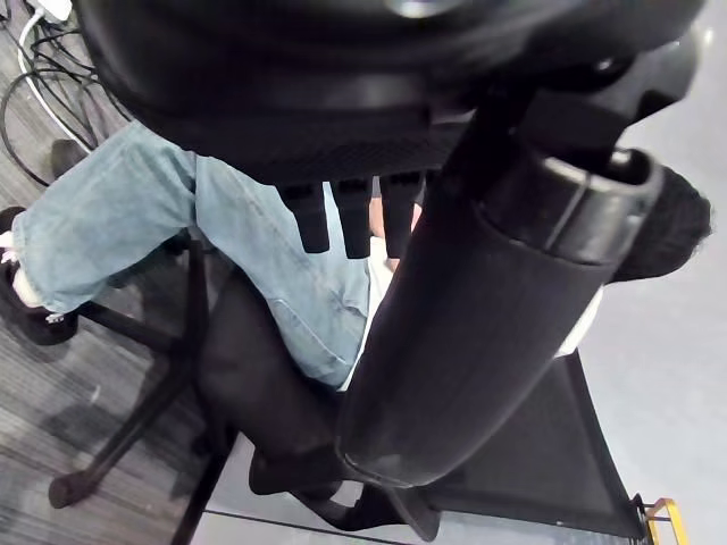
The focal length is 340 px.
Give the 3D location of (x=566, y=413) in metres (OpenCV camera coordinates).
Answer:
(0.400, 0.272, 0.739)

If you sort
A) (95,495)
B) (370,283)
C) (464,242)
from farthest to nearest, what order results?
1. (95,495)
2. (370,283)
3. (464,242)

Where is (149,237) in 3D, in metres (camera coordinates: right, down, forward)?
(-0.314, -0.067, 0.472)

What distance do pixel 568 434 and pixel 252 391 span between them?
634 mm

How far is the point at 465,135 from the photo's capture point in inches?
2.03

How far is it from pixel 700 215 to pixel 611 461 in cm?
50.2

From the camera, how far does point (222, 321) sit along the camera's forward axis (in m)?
0.474

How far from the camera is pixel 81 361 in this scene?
0.714 m

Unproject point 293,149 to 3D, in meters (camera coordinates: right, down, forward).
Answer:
(-0.016, -0.025, 0.063)

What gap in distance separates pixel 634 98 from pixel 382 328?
0.049 m

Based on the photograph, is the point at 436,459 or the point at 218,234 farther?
the point at 218,234

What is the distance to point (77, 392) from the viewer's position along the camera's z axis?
70.6 centimetres

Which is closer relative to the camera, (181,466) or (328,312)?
(328,312)

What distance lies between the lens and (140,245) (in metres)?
0.477

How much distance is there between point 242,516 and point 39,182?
2.721ft

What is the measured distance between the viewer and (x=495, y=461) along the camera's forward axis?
0.677 metres

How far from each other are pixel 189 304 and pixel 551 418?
85.4cm

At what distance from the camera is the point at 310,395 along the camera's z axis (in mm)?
547

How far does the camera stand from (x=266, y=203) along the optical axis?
0.456m

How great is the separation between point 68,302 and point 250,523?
25.04 inches

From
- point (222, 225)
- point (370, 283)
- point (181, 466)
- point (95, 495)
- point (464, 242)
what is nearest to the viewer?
point (464, 242)

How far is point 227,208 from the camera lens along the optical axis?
450mm

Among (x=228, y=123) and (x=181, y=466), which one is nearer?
(x=228, y=123)
